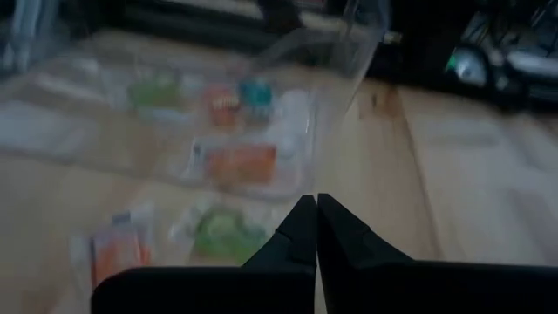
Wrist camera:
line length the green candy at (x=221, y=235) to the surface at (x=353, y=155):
11.7 cm
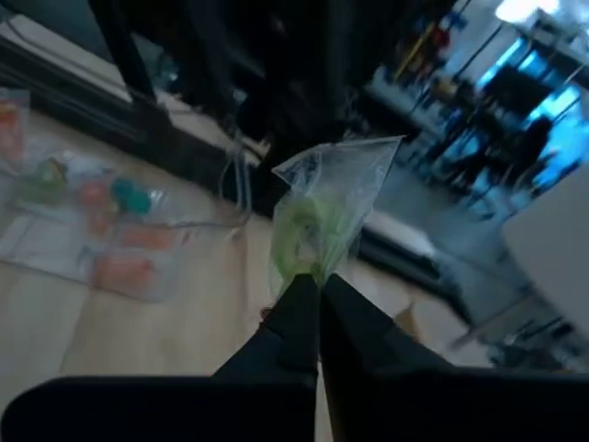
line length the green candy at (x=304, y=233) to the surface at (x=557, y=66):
485.9 cm
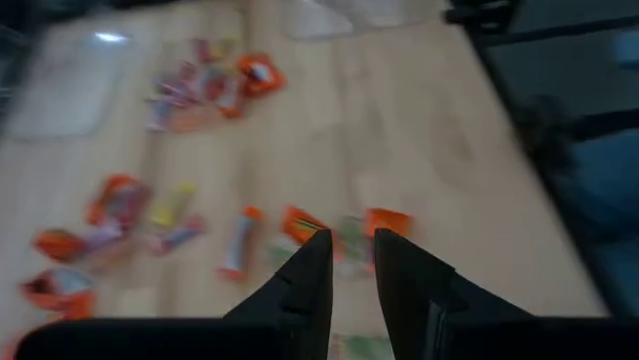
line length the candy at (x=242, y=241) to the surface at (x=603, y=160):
39.0 cm
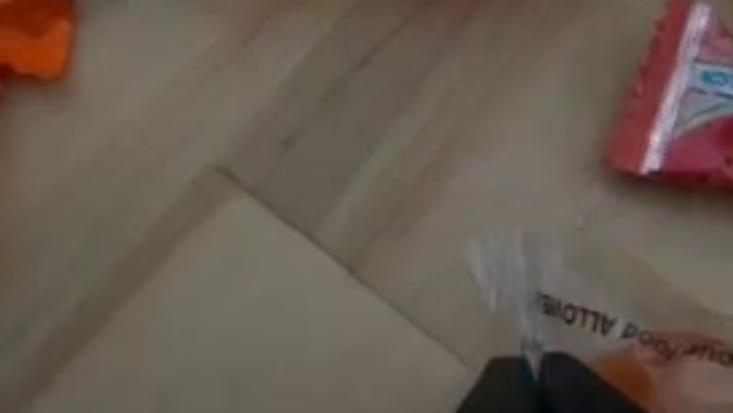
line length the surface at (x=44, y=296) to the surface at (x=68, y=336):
0.6 cm
